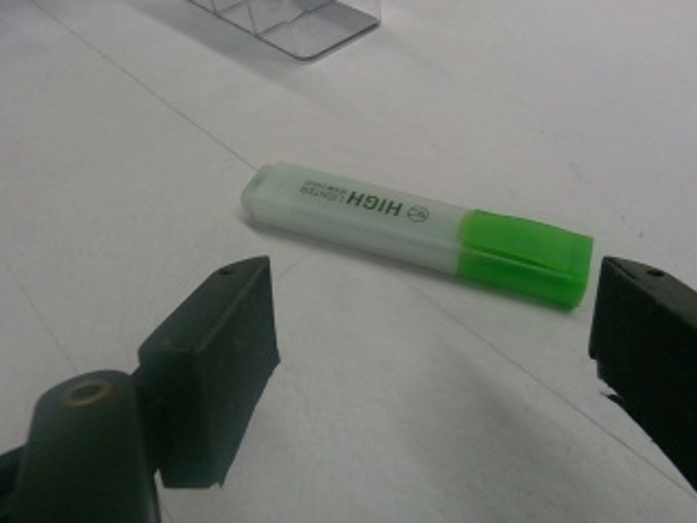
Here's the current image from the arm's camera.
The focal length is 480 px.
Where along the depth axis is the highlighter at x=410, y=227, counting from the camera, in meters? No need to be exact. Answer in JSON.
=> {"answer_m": 0.15}
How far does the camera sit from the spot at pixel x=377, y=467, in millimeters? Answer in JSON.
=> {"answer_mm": 122}
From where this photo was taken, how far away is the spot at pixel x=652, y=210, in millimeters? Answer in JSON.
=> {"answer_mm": 163}
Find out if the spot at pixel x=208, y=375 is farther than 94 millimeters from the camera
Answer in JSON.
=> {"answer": false}
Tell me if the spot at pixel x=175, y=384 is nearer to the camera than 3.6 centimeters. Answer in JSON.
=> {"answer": false}
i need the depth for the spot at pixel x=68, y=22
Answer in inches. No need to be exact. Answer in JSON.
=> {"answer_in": 12}
